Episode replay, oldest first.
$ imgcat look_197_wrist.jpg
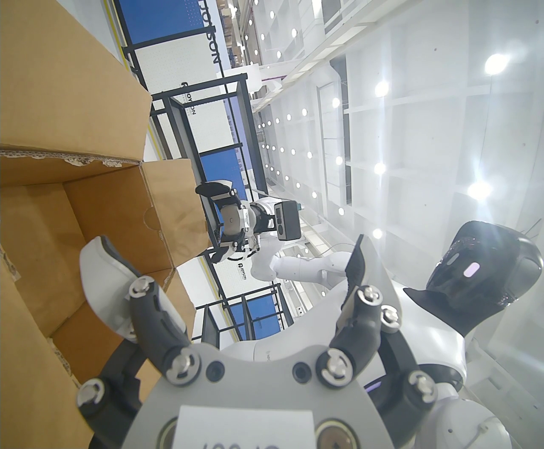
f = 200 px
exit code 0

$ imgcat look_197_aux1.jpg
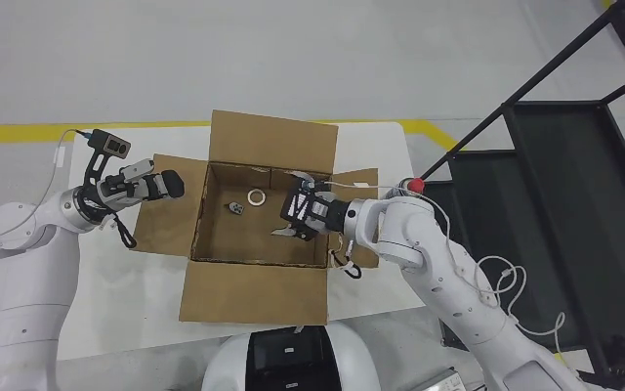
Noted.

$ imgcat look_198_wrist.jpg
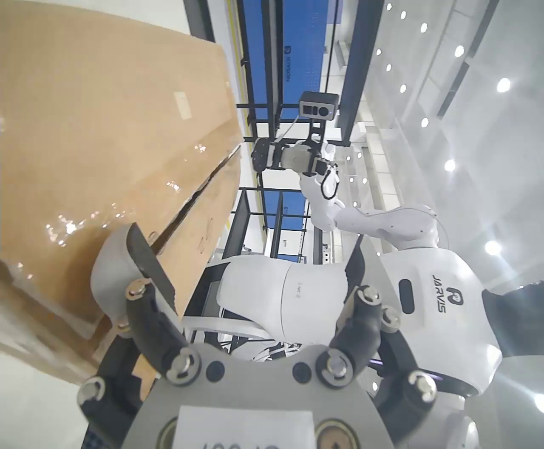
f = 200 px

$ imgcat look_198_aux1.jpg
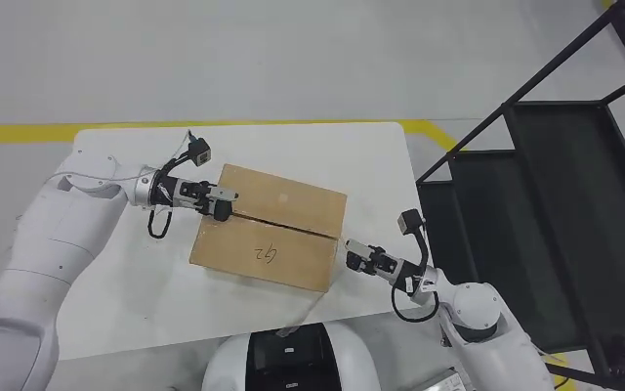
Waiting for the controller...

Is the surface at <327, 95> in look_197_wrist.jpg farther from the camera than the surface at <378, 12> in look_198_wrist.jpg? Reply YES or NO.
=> YES
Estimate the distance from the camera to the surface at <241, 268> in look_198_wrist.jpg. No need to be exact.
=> approximately 0.6 meters
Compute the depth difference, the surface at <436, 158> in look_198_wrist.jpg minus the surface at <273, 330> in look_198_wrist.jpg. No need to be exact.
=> approximately 4.1 meters
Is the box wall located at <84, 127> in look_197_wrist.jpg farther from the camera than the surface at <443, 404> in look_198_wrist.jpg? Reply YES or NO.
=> NO
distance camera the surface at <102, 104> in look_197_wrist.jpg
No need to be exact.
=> approximately 0.2 meters
